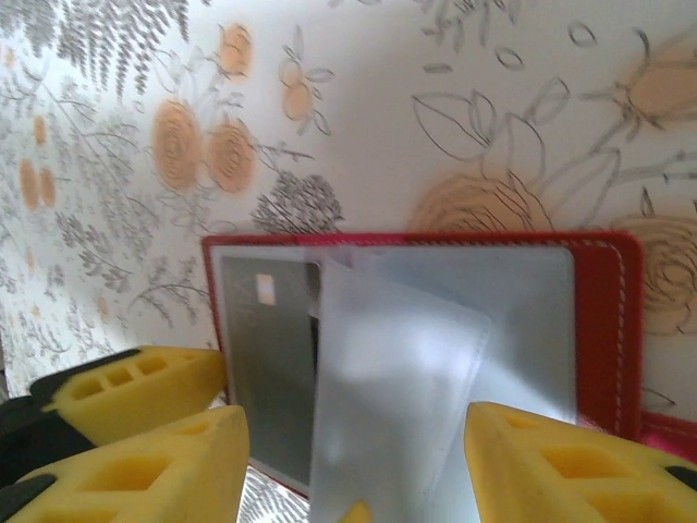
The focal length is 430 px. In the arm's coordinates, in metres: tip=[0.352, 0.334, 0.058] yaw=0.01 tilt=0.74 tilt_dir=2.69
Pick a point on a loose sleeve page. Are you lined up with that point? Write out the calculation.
Loose sleeve page: pixel (403, 403)
Going straight down, the gripper lands at: (434, 372)
Error right in the image: about -0.009 m
Error up in the image: about -0.012 m
Image right, in the arm's axes = (cos(yaw), sin(yaw)) = (cos(0.01), sin(0.01)) = (1.000, 0.010)
Image up, in the arm's axes = (-sin(yaw), cos(yaw)) = (-0.010, 1.000)
Move = error right * image right + error up * image up = -0.009 * (1.000, 0.010) + (-0.012) * (-0.010, 1.000) = (-0.009, -0.012) m
New position = tip + move = (0.352, 0.334) + (-0.009, -0.012) = (0.343, 0.322) m
Distance to move = sqrt((-0.009)^2 + (-0.012)^2) = 0.015 m
Lined up (within 0.02 m)? 0.015 < 0.02, so yes
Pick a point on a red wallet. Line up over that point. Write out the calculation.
Red wallet: pixel (611, 327)
Going straight down, the gripper lands at: (434, 372)
Error right in the image: about 0.042 m
Error up in the image: about 0.019 m
Image right, in the arm's axes = (cos(yaw), sin(yaw)) = (cos(0.01), sin(0.01)) = (1.000, 0.010)
Image up, in the arm's axes = (-sin(yaw), cos(yaw)) = (-0.010, 1.000)
Move = error right * image right + error up * image up = 0.042 * (1.000, 0.010) + 0.019 * (-0.010, 1.000) = (0.042, 0.019) m
New position = tip + move = (0.352, 0.334) + (0.042, 0.019) = (0.394, 0.353) m
Distance to move = sqrt(0.042^2 + 0.019^2) = 0.046 m
Lined up already (within 0.02 m)? 0.046 >= 0.02, so no
